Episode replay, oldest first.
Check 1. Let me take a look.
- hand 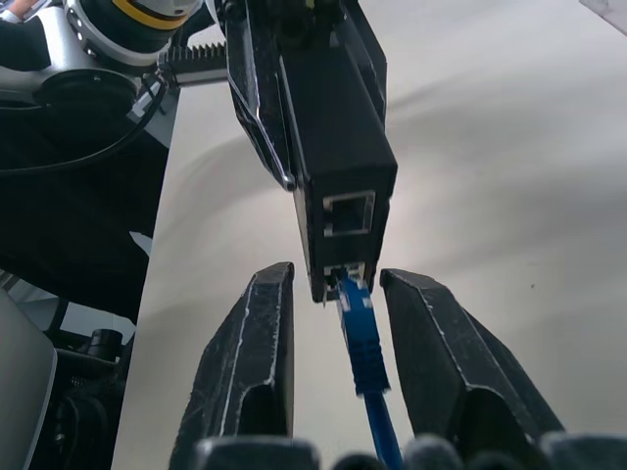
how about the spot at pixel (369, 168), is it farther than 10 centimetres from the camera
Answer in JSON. {"value": false}
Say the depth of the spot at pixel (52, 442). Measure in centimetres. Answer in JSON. {"value_cm": 26.7}
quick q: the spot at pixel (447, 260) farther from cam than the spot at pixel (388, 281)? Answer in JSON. {"value": true}
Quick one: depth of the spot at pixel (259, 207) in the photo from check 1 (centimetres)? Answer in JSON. {"value_cm": 29.9}
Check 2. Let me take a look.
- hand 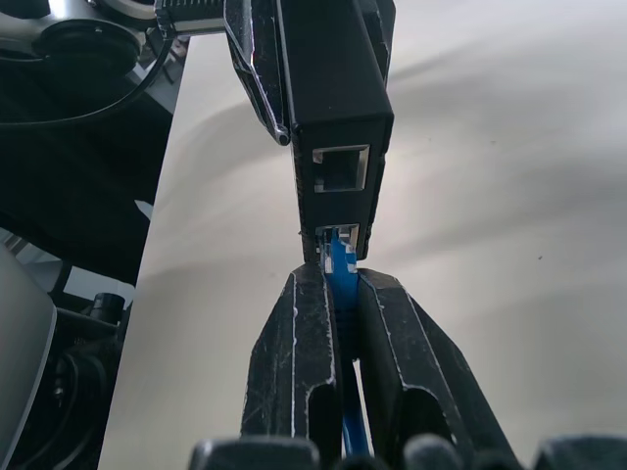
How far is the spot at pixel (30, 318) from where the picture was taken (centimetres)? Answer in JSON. {"value_cm": 27.1}
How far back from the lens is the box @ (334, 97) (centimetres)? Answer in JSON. {"value_cm": 7.9}
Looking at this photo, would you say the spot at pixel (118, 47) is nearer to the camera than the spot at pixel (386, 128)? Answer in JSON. {"value": false}
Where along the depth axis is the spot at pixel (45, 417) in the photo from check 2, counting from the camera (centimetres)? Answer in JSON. {"value_cm": 26.7}
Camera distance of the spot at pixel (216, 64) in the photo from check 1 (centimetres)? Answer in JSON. {"value_cm": 12.0}
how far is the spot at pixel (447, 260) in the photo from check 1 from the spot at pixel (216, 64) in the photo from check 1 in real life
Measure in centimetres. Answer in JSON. {"value_cm": 15.4}
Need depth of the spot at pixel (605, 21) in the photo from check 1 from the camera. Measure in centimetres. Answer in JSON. {"value_cm": 27.3}
